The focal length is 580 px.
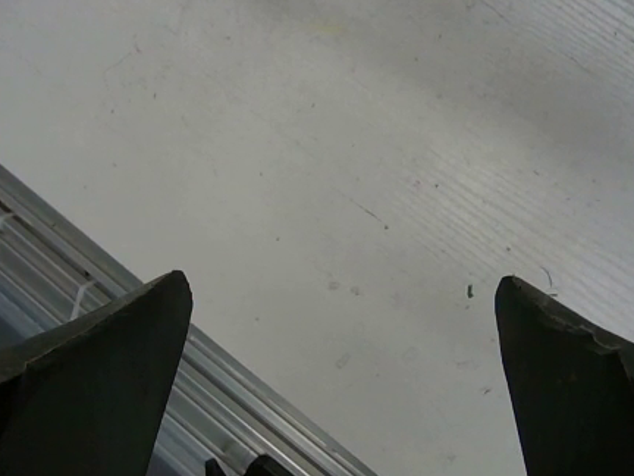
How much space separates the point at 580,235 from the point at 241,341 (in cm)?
24.3

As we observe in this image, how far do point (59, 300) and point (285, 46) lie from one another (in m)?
0.306

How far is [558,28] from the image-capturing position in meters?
0.273

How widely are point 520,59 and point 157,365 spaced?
239 mm

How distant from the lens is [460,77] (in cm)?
30.2

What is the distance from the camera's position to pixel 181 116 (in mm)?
393

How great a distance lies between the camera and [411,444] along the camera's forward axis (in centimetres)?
37.6

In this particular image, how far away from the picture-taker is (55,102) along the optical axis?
44.3 centimetres

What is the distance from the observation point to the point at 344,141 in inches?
13.48

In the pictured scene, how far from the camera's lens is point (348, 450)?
0.402 meters

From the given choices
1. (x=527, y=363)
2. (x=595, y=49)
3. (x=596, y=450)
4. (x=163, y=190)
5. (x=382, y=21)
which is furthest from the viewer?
(x=163, y=190)

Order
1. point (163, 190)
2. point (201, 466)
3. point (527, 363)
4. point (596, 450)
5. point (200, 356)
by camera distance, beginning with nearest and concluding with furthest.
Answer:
point (596, 450), point (527, 363), point (163, 190), point (200, 356), point (201, 466)

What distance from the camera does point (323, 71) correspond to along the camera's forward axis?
33.7 cm

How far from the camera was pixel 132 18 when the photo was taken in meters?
0.390

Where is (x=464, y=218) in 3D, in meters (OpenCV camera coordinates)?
(0.084, -0.011, 0.320)

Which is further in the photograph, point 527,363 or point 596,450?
point 527,363

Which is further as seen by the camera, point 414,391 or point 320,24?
point 414,391

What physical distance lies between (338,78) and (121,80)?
167mm

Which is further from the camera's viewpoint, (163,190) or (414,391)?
(163,190)

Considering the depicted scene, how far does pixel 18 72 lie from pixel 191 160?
16.9 centimetres

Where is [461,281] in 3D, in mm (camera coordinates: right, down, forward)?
(85, 25, 331)

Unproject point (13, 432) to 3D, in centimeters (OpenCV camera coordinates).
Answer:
(-4.0, 2.6, 8.0)

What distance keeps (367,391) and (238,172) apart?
168 millimetres
